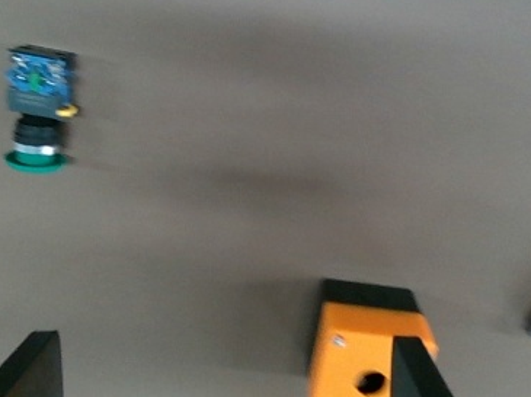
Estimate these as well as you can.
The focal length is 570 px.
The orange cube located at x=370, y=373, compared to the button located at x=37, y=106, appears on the right side in the image.
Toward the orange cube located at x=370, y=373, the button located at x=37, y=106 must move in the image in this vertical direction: down.
